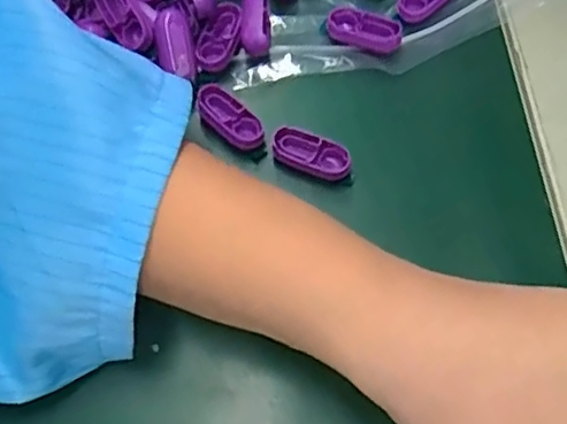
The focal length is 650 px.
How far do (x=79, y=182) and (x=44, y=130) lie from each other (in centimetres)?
1.9

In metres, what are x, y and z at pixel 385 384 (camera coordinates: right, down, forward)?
(0.028, 0.048, 0.181)

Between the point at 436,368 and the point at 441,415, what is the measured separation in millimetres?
13

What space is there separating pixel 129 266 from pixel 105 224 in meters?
0.01

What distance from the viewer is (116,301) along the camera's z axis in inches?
7.80

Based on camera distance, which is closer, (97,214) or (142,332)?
(97,214)

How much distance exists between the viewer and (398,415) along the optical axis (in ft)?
0.59

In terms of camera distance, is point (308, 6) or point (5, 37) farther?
point (308, 6)

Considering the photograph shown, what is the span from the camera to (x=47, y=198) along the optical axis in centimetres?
19.8

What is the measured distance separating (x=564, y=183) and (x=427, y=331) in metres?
0.13

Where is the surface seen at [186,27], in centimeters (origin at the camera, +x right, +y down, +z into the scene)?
(-4.1, -7.9, 28.1)

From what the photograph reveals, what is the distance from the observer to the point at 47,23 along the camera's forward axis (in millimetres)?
208

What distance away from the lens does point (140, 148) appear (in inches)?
7.84

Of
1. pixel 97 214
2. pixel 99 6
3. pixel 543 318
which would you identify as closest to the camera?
pixel 543 318

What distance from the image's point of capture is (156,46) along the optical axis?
276 mm

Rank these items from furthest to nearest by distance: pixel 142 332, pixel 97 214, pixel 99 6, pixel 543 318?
pixel 99 6 > pixel 142 332 > pixel 97 214 > pixel 543 318

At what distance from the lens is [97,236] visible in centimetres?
19.6

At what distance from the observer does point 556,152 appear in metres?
0.27

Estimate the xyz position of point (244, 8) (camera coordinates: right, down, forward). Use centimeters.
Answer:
(-1.7, -9.0, 29.1)

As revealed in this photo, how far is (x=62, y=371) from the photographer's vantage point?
0.736ft

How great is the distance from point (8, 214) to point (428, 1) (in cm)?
20.0

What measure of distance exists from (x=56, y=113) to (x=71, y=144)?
0.43 inches
